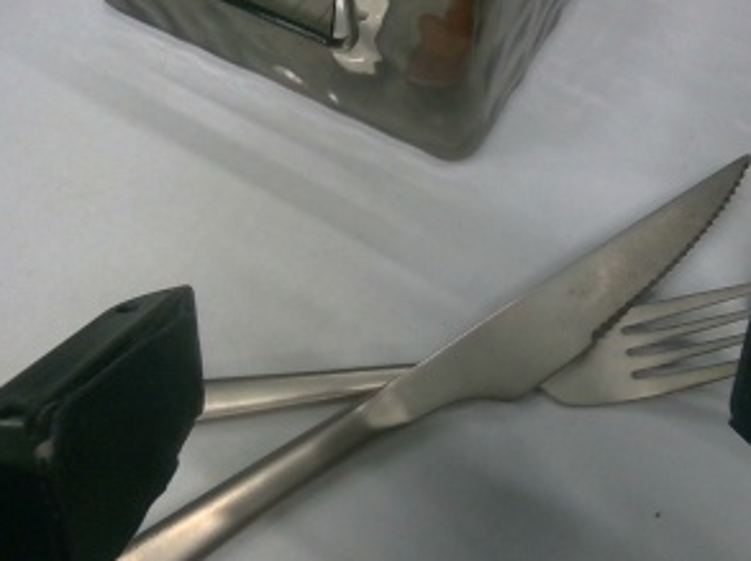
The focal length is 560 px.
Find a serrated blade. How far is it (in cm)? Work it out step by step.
Location: (498, 362)
Edges: (407, 422), (714, 217)
Size in pixels = √((714 - 407)² + (422 - 217)²) = 369 px
Actual size ≈ 9.9 cm
Depth = focal length × actual size / size in pixels = 560 × 9.9 / 369 = 15.0 cm
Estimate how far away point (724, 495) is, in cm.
13.1
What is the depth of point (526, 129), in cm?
17.2
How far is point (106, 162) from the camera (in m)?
0.172
